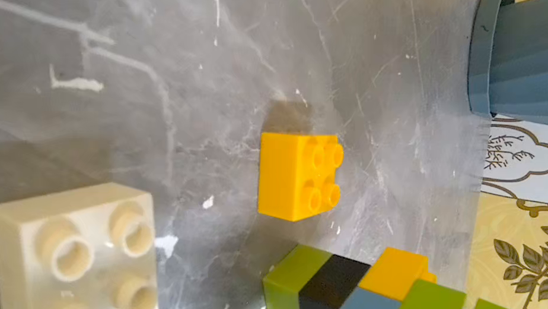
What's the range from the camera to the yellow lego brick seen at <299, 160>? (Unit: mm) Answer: around 152 millimetres
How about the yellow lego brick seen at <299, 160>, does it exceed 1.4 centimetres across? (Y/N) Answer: Y
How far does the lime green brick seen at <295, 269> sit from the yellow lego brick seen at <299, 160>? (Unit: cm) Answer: around 5.4 centimetres
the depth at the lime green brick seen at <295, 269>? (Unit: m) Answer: around 0.183 metres
